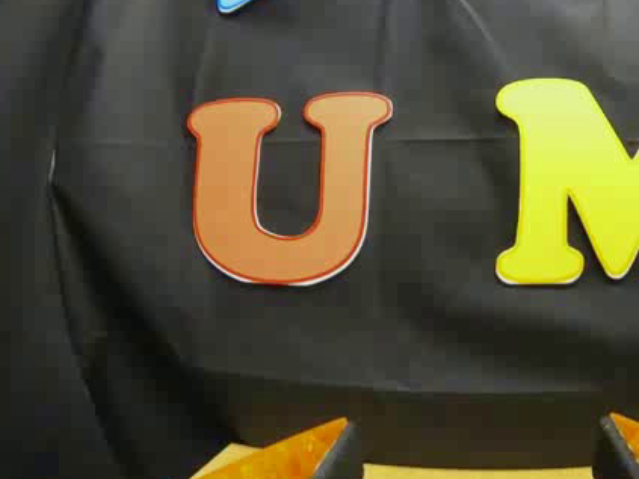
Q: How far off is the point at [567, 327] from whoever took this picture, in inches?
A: 22.0 inches
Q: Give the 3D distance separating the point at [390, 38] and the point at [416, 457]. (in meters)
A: 0.708 meters
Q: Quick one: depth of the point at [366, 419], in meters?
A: 0.667 meters
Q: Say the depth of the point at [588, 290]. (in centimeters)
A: 55.1 centimeters
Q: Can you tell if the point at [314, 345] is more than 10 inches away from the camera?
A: Yes
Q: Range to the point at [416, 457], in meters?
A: 0.652 meters
